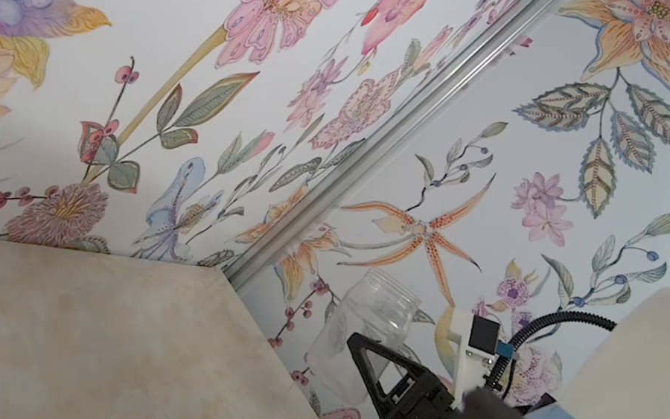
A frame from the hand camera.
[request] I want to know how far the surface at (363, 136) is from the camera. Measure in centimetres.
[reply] 78.4
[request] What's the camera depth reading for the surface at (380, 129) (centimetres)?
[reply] 80.8
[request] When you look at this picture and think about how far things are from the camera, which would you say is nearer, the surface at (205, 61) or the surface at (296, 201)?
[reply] surface at (205, 61)
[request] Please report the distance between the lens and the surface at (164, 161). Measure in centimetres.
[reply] 41.0
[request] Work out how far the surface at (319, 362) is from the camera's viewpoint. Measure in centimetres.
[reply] 80.8
